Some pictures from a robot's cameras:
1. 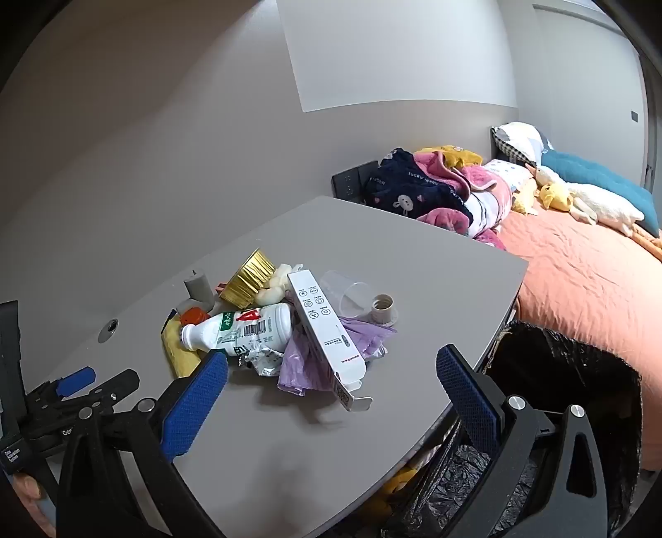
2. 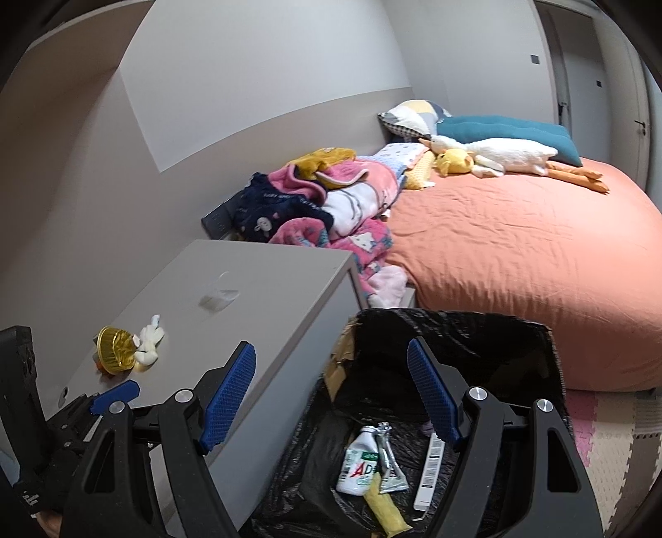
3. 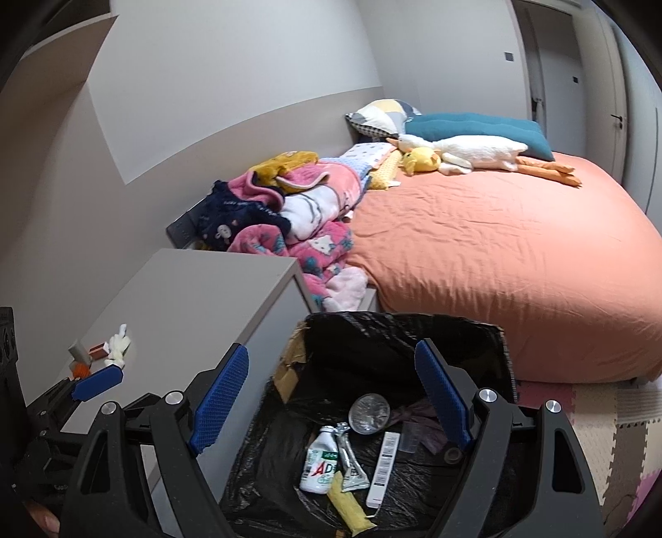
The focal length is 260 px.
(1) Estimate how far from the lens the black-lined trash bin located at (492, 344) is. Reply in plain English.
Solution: Estimated at 281 mm.
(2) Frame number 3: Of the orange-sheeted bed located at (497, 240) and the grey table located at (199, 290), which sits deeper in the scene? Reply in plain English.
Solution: Probably the orange-sheeted bed.
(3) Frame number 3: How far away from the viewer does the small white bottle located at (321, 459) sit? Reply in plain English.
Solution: Close to 376 mm.
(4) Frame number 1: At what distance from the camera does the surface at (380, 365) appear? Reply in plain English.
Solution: Its depth is about 231 mm.
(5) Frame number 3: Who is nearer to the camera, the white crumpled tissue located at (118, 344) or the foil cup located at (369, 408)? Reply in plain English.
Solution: The closer one is the white crumpled tissue.
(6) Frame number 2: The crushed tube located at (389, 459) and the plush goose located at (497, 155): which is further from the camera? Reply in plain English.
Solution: The plush goose is further.
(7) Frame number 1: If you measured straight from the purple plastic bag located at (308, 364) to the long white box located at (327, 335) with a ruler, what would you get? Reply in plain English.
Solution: I get 33 mm.
